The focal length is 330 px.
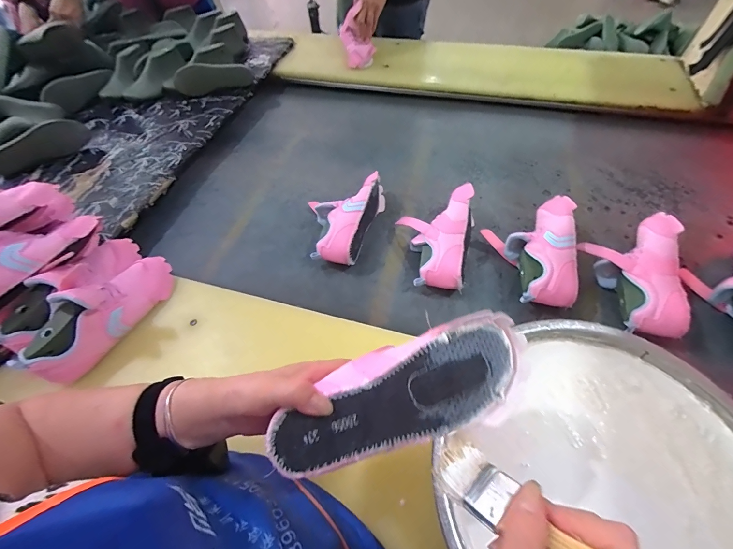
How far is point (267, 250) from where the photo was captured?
28.04 inches

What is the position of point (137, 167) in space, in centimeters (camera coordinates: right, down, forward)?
(-55.6, -25.9, 80.6)

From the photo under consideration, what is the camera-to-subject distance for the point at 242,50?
3.552ft

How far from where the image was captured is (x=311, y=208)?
0.745m

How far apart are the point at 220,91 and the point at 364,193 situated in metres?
0.639

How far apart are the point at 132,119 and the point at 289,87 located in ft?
1.488

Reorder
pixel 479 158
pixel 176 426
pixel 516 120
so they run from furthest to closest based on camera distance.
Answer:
pixel 516 120, pixel 479 158, pixel 176 426

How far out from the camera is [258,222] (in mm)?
757

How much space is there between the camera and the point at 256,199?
0.788 m

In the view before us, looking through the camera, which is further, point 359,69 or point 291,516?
point 359,69

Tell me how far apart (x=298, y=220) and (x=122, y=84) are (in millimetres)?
726

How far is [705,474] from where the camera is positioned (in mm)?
343

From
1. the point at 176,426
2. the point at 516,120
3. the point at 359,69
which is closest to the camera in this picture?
the point at 176,426

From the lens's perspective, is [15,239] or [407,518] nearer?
[407,518]

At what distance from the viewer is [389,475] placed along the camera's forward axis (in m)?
0.422

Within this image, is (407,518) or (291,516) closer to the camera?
(291,516)

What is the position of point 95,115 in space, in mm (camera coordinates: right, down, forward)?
(-788, -464, 969)

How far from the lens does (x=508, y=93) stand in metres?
0.964

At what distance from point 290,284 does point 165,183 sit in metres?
0.408

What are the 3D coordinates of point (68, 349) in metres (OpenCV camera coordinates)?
(-0.436, 0.110, 0.487)

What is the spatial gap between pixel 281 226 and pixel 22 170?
0.717 metres

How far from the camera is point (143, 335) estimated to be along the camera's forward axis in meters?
0.549

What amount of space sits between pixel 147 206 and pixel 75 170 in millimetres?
279
